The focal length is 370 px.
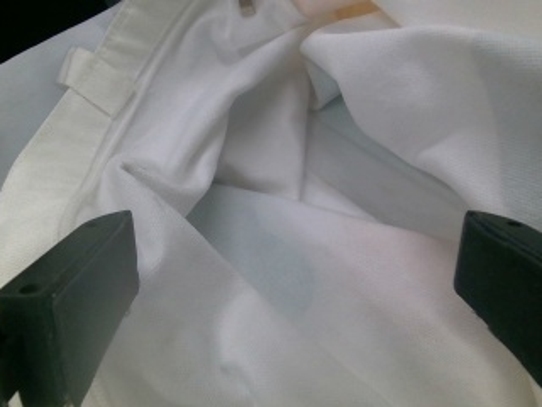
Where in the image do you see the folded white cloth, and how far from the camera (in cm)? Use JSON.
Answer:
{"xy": [287, 211], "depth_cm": 18.4}

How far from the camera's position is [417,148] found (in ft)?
0.502

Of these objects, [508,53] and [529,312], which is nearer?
[529,312]

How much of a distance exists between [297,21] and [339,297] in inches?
6.25

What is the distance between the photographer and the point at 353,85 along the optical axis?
16.6cm

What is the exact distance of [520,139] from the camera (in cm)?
11.9

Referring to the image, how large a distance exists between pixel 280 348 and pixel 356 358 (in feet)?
0.107

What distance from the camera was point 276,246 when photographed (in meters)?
0.174

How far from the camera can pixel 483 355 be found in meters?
0.125

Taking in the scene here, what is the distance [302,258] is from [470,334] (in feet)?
0.234

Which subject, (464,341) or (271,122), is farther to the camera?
(271,122)

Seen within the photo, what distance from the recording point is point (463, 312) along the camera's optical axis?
13.8 centimetres

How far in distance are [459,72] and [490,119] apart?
0.019 meters

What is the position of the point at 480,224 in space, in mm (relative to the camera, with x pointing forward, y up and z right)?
(91, -5, 51)

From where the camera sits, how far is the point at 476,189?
119 mm

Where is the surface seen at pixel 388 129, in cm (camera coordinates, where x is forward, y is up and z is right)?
(16.2, 3.2, 5.2)

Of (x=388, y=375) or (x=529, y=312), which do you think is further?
(x=388, y=375)

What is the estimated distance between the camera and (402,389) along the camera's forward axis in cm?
13.4
